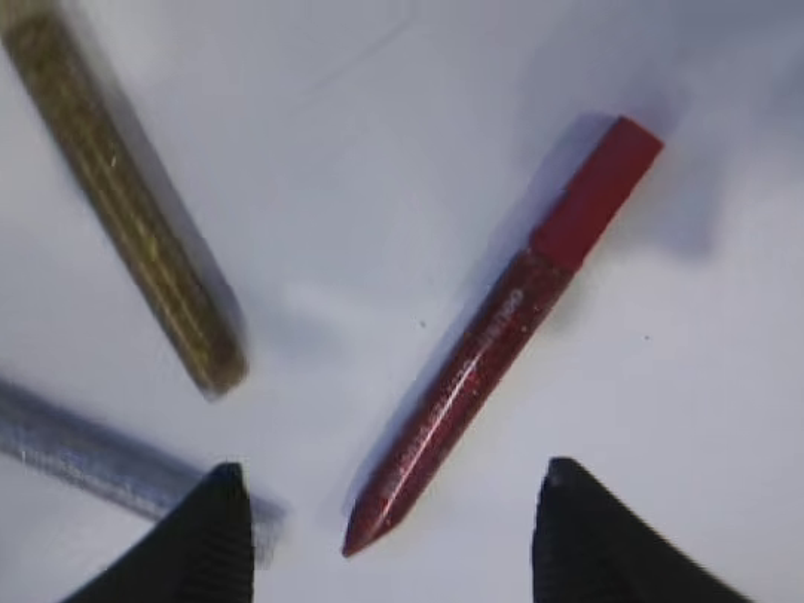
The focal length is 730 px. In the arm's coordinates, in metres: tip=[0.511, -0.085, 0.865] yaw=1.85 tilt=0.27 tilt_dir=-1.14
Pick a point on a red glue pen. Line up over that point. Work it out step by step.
Red glue pen: pixel (538, 274)
Going straight down, the gripper lands at: (456, 307)
Error right in the image ≈ 0.020 m
Error up in the image ≈ 0.015 m
Image right, in the arm's axes = (cos(yaw), sin(yaw)) = (cos(1.85), sin(1.85)) = (-0.276, 0.961)
Image up, in the arm's axes = (-sin(yaw), cos(yaw)) = (-0.961, -0.276)
Move = error right × image right + error up × image up = 0.020 × (-0.276, 0.961) + 0.015 × (-0.961, -0.276) = (-0.020, 0.015) m
New position = tip + move = (0.511, -0.085) + (-0.020, 0.015) = (0.491, -0.070) m
Length of the move = √((-0.020)² + 0.015²) = 0.025 m
Already lined up (within 0.02 m)? 0.025 ≥ 0.02, so no
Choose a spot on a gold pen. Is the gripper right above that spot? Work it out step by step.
Gold pen: pixel (40, 45)
Going straight down, the gripper lands at: (456, 307)
Error right in the image ≈ -0.100 m
Error up in the image ≈ 0.059 m
Image right, in the arm's axes = (cos(yaw), sin(yaw)) = (cos(1.85), sin(1.85)) = (-0.276, 0.961)
Image up, in the arm's axes = (-sin(yaw), cos(yaw)) = (-0.961, -0.276)
Move = error right × image right + error up × image up = -0.100 × (-0.276, 0.961) + 0.059 × (-0.961, -0.276) = (-0.029, -0.112) m
New position = tip + move = (0.511, -0.085) + (-0.029, -0.112) = (0.482, -0.197) m
Length of the move = √((-0.029)² + (-0.112)²) = 0.116 m
Lined up (within 0.02 m)? 0.116 ≥ 0.02, so no
